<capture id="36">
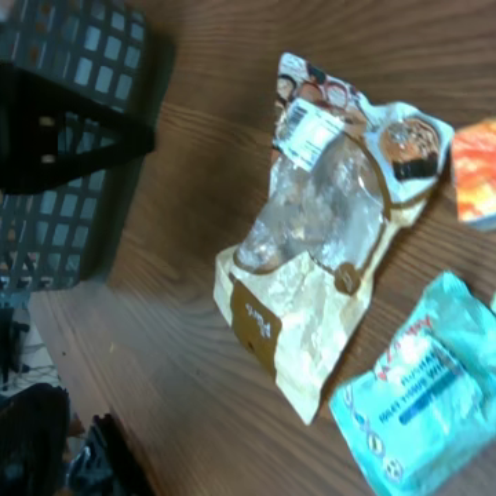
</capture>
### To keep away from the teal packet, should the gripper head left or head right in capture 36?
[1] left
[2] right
1

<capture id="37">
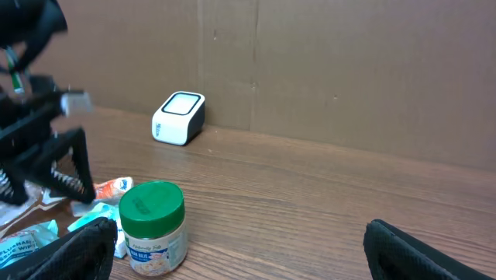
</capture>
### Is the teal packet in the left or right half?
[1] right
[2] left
2

